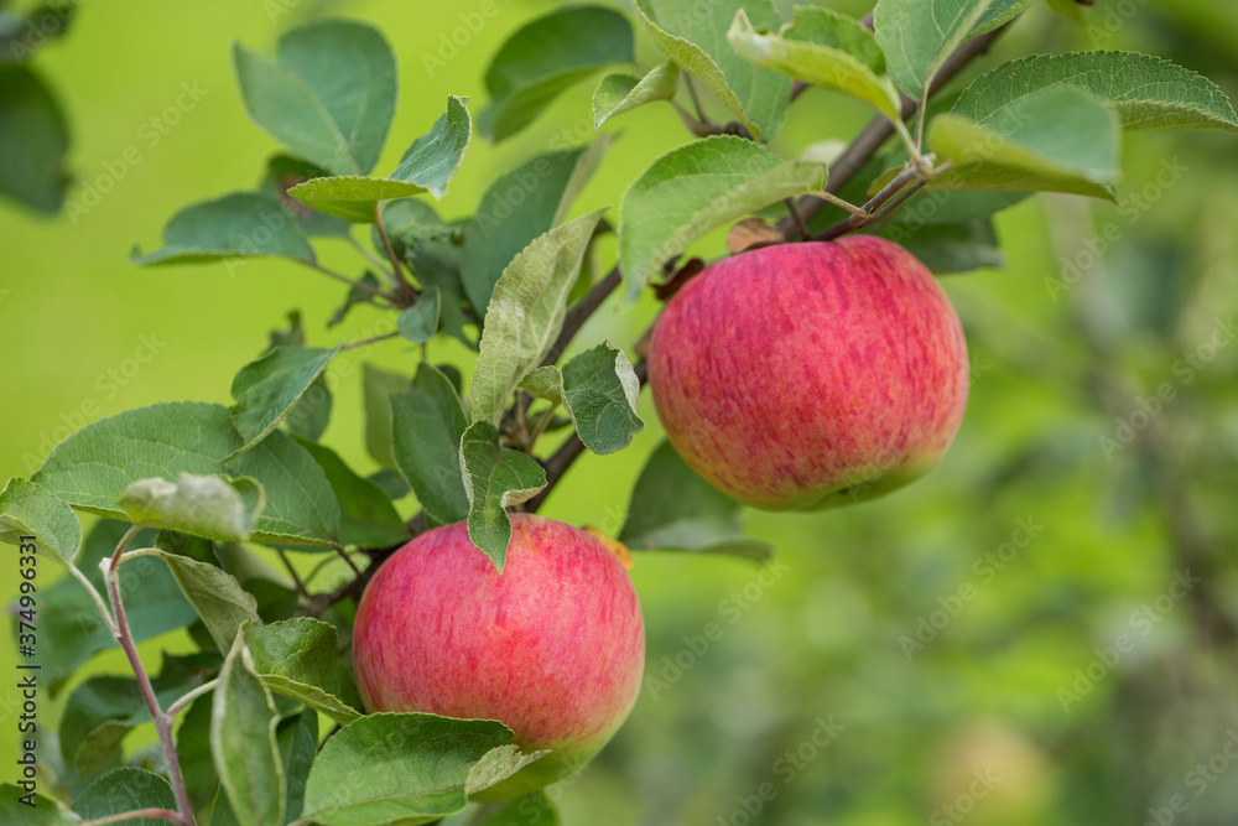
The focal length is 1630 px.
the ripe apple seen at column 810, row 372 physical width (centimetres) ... 7
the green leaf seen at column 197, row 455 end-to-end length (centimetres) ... 7
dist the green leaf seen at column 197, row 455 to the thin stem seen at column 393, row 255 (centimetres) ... 7
